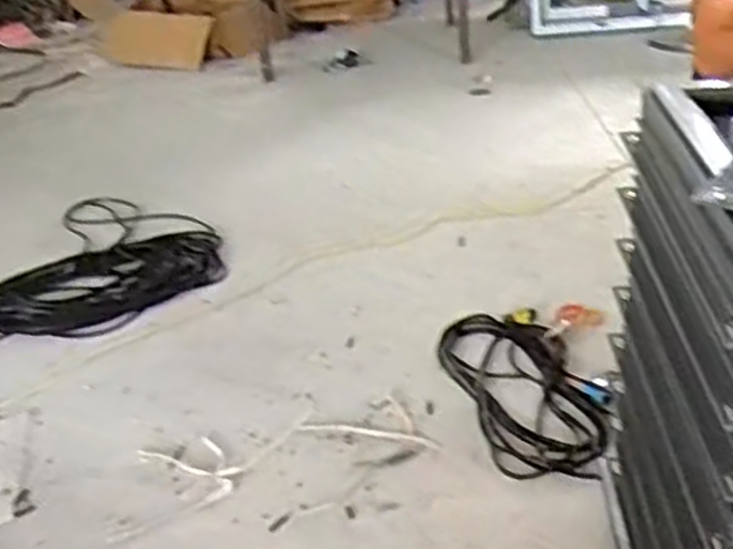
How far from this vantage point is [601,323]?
189.3 centimetres

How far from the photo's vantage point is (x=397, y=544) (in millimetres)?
1425

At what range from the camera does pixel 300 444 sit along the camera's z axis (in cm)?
167.6

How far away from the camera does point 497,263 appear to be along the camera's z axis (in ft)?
7.318

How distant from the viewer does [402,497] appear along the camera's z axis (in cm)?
152.2

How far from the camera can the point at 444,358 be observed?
1862 mm

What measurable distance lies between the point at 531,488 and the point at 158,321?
98.9 centimetres

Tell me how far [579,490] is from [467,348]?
1.680 ft

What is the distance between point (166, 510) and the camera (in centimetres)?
154.5

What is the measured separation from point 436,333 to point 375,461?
41.5cm

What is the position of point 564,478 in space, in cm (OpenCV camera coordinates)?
(33.6, 34.6, 148.3)

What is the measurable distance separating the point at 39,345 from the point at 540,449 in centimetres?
110.8

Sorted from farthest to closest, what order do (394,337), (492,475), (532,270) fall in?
(532,270) > (394,337) > (492,475)

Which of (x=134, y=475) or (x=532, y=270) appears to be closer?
(x=134, y=475)

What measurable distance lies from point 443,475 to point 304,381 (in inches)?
16.29

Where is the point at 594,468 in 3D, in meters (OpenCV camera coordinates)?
(0.386, 0.330, 1.479)

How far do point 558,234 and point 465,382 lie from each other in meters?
0.624

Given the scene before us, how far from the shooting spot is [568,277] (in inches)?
83.50

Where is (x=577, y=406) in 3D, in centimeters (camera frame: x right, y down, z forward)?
(39.7, 25.0, 164.9)

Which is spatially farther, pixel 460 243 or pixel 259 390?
pixel 460 243

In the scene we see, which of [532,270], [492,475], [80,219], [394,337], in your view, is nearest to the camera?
[492,475]

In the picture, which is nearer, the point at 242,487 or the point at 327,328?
the point at 242,487

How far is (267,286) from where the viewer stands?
222.6 cm
